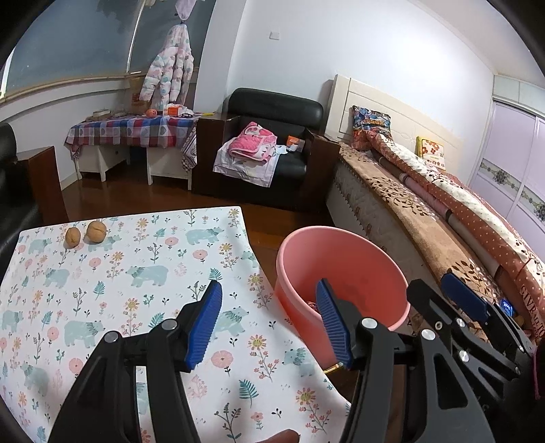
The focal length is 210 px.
- Can you tell how far the spot at (326,117) is from the camera? Answer in centimetres. Number only.
= 160.4
- Check whether the distance from the camera to the spot at (147,216) is below 80 cm.
= yes
- I need to know which of the spot at (391,169) and the spot at (300,210) is farther from the camera.
= spot at (300,210)
- Is the spot at (147,137) further back in the scene than the spot at (195,244)?
= yes
- Distance of the spot at (166,147) from the lens? Answer in centimetres. Number only.
= 122.4
- Estimate the real-world distance between the spot at (147,216) and the spot at (300,210). Answer in centimetres. Number only.
= 117.5
- Now find how far the spot at (147,137) is from the spot at (391,169). Answer in centimetres. Number only.
= 158.8
